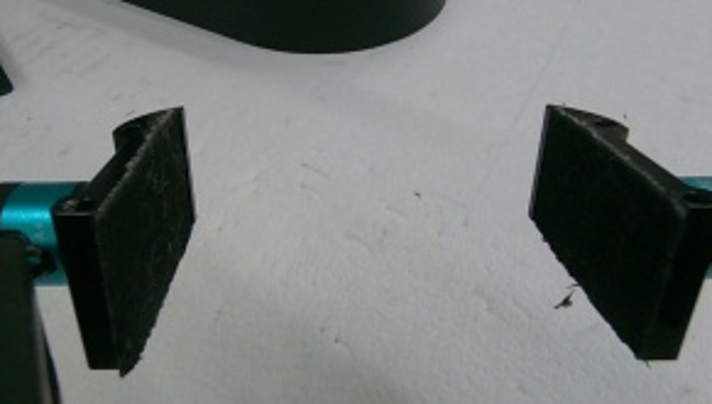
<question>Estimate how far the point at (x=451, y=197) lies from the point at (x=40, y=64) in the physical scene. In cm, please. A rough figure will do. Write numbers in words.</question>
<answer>Twenty-one centimetres</answer>
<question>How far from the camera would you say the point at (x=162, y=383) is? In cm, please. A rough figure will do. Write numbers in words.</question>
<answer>Fifteen centimetres</answer>
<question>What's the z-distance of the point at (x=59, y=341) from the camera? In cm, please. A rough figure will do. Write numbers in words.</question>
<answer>Sixteen centimetres</answer>
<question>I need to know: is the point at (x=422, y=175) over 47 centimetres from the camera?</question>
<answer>No</answer>
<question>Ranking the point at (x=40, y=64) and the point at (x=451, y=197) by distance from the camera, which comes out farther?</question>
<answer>The point at (x=40, y=64)</answer>
